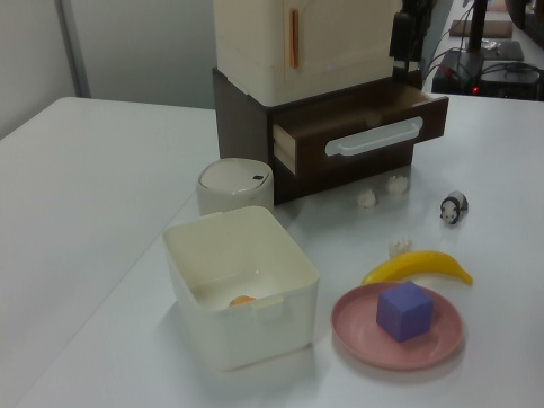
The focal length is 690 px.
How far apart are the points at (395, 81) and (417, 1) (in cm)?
11.4
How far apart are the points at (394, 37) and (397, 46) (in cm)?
3.0
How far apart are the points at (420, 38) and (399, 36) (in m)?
0.122
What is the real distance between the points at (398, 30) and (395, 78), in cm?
7.3
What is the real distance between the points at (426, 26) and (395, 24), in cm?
10.4
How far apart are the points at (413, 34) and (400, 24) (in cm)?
5.4
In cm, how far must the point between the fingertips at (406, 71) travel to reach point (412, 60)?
4.4
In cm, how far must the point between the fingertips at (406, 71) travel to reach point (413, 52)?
4.6
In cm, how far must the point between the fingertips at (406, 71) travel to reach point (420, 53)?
4.7
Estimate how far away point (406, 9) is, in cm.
96.2
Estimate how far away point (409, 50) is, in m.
0.979
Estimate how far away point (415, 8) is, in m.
0.958
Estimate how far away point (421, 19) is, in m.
0.977
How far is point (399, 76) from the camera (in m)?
1.004
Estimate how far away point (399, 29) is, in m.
0.952
